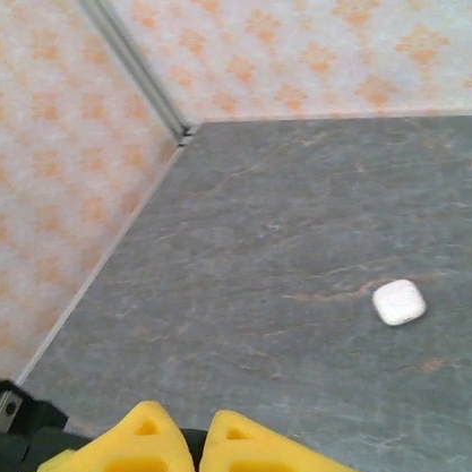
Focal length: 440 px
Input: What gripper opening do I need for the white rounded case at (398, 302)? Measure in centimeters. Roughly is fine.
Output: 5 centimeters
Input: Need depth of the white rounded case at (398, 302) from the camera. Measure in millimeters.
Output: 454 millimeters
